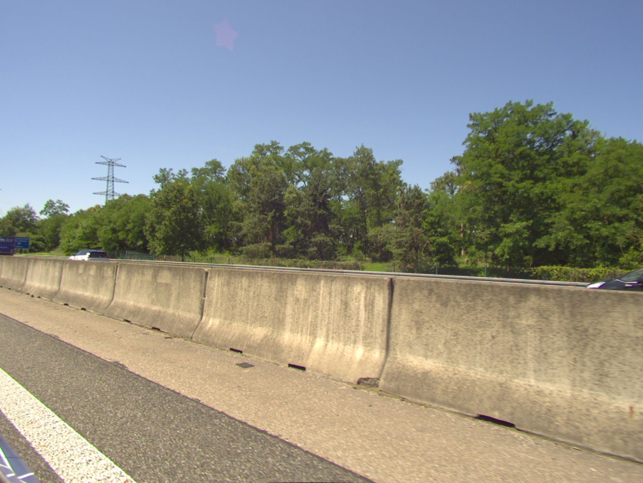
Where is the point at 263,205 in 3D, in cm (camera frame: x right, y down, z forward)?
(-890, -537, 6160)

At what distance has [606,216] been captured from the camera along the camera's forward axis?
51.2 meters

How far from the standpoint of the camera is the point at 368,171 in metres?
79.4

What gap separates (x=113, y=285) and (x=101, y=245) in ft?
241

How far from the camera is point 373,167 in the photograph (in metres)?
78.8

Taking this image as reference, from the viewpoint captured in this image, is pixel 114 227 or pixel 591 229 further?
pixel 114 227

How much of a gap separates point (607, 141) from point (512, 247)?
1949 centimetres

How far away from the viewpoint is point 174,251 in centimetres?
6227

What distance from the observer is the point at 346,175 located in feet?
245

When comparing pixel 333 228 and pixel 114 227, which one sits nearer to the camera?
pixel 333 228

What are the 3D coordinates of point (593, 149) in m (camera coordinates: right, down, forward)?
(38.13, -12.50, 57.20)

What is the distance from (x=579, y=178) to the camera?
169 feet

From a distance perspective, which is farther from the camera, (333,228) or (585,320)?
(333,228)

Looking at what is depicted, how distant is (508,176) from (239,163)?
46.2 m

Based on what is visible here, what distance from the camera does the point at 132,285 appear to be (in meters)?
8.25

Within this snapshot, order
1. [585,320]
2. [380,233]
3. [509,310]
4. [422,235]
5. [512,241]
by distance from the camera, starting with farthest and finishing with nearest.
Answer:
1. [380,233]
2. [422,235]
3. [512,241]
4. [509,310]
5. [585,320]

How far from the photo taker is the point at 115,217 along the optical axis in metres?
74.1

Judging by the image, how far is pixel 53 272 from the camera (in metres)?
11.5

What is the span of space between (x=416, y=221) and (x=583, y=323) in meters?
62.8

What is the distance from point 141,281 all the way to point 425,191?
6275cm

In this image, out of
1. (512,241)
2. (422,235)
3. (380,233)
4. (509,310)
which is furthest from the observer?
(380,233)

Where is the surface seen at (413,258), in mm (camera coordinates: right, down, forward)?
(14371, 2596, 62939)

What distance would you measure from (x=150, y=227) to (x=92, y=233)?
20.2 m
